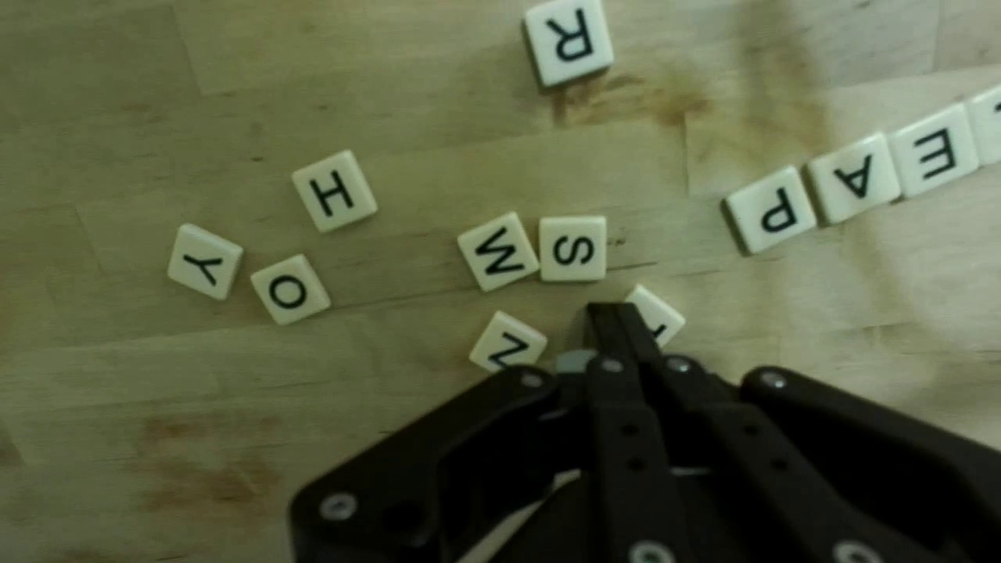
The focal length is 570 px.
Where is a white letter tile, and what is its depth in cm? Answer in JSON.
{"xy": [661, 313], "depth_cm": 17.3}
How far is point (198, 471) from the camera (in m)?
0.21
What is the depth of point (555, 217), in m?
0.16
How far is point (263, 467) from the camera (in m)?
0.21
